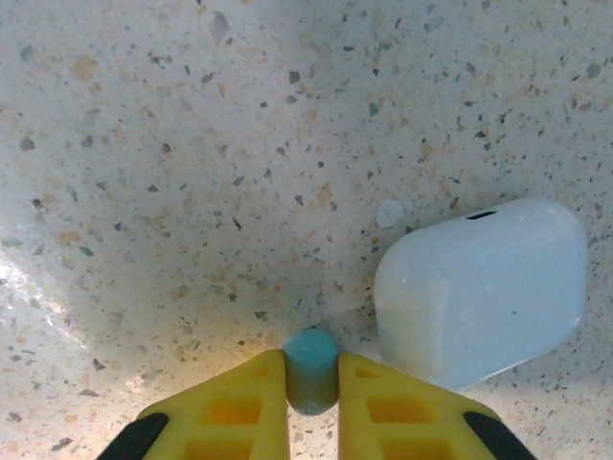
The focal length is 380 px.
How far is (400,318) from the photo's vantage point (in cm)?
8.6

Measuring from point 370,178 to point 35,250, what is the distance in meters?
0.07

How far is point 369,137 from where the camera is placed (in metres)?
0.09

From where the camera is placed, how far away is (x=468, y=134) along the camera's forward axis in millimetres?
96

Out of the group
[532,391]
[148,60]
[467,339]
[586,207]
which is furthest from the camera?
[532,391]

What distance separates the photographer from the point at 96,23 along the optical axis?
65mm

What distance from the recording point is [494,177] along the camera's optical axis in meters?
0.10

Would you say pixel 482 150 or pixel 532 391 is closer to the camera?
pixel 482 150

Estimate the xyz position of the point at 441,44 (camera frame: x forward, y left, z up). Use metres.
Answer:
(0.086, -0.031, 0.044)

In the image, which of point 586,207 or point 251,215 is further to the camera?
point 586,207

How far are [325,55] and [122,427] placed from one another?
0.10 metres

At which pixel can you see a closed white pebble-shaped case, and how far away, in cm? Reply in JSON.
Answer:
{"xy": [482, 293], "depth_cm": 8.6}

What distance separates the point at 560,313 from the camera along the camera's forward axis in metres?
0.10

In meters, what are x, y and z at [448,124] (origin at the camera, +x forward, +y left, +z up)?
(0.093, -0.035, 0.027)

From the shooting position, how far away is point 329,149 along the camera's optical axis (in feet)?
0.28

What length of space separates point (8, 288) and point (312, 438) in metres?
0.09

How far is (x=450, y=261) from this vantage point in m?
0.08

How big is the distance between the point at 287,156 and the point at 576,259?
0.08 m
